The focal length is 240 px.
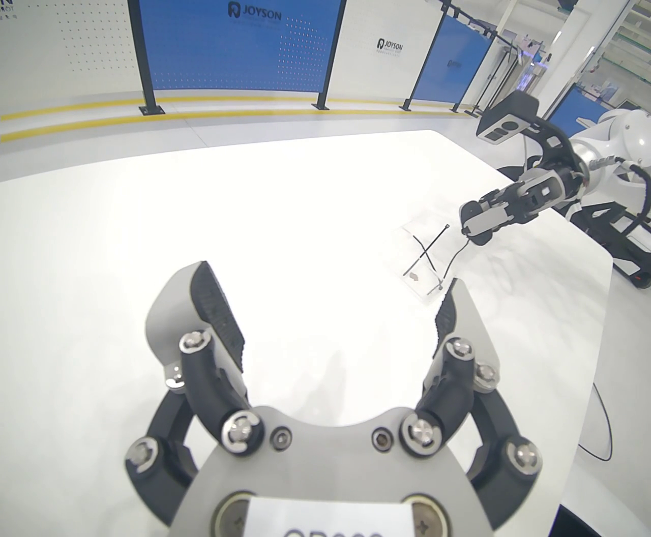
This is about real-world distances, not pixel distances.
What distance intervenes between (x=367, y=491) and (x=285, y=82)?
262.1 cm

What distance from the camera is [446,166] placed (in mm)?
578

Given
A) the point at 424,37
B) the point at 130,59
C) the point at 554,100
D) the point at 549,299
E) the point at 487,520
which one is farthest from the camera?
the point at 554,100

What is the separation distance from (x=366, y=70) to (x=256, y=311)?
3.048m

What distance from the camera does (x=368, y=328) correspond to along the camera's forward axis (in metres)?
0.241

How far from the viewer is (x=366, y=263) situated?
11.85 inches

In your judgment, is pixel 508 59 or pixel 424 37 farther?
pixel 508 59

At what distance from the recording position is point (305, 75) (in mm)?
2094

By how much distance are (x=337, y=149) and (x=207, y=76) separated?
1881 mm

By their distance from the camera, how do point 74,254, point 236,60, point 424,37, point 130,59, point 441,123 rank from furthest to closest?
point 441,123, point 424,37, point 236,60, point 130,59, point 74,254

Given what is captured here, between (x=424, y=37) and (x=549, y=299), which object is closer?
(x=549, y=299)

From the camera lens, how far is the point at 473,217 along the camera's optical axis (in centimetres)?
30.2

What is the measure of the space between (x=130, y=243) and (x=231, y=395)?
0.244 meters

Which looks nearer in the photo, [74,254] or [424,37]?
[74,254]

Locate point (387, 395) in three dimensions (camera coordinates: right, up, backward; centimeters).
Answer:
(4.8, -10.8, -20.4)

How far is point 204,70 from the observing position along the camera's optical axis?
1.632m

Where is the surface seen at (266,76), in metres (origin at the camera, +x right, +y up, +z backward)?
(-0.525, 1.568, -1.913)

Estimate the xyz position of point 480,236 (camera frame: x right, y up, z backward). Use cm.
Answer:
(20.3, 4.4, -32.5)

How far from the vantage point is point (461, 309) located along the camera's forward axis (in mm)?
104

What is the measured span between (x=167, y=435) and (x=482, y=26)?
471.1cm

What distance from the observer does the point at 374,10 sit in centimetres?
199.2

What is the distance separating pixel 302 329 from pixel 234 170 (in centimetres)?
27.0

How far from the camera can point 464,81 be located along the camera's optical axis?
3.311 m
